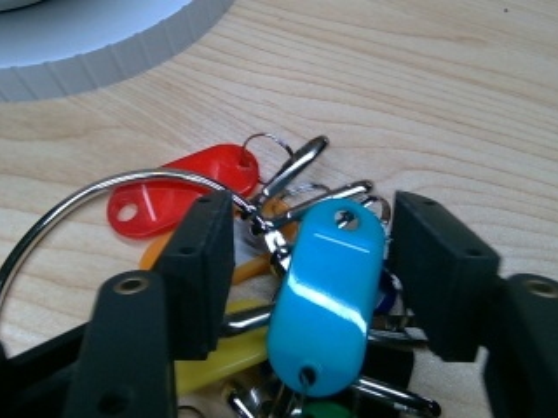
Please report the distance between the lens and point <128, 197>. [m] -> 0.115 m.
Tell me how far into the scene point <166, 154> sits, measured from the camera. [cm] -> Approximately 12.6 cm.
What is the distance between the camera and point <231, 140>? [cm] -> Around 12.9 cm.
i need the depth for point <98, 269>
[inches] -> Somewhere near 4.3 in.
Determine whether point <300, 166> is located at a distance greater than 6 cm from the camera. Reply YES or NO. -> YES
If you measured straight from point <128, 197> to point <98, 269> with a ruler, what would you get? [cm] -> Best guess: 2.2 cm.
